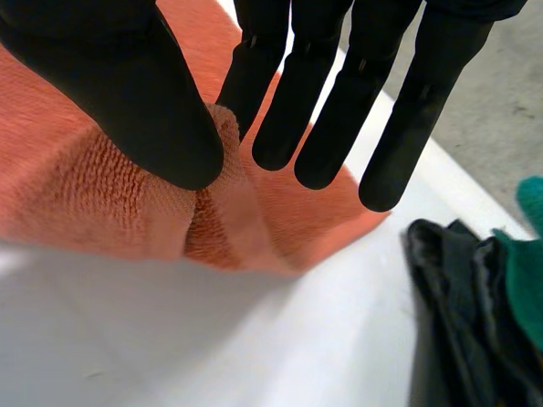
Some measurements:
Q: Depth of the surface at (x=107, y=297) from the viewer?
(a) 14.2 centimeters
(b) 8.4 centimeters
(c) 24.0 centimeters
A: (a) 14.2 centimeters
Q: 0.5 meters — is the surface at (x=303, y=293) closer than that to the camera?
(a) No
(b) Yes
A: (b) Yes
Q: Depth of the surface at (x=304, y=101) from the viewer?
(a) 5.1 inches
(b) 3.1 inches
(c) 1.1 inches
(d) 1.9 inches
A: (a) 5.1 inches
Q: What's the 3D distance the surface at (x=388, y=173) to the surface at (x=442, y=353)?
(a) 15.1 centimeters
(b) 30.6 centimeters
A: (a) 15.1 centimeters
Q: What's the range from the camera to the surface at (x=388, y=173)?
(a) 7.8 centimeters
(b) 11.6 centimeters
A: (b) 11.6 centimeters
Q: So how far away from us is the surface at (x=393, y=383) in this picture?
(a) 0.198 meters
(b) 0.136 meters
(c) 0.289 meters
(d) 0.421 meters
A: (a) 0.198 meters
